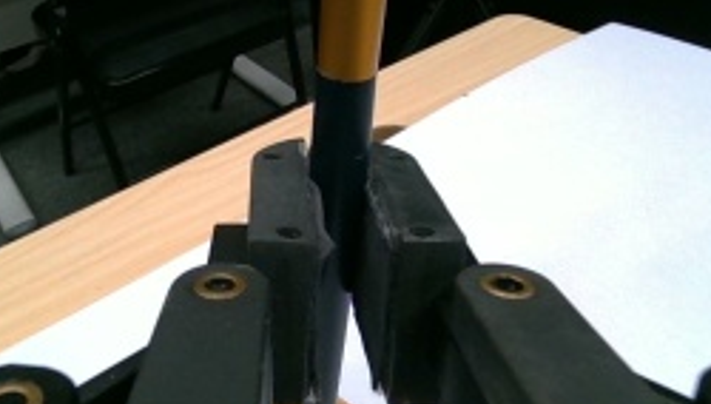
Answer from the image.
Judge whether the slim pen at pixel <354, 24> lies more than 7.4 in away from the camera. No.
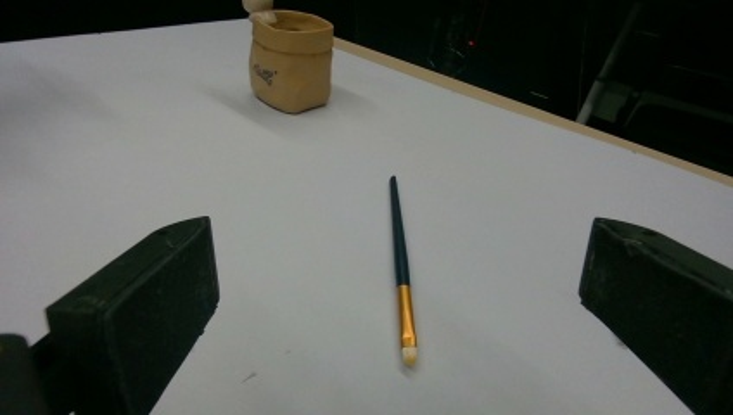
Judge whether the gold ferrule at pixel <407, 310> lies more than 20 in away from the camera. No.
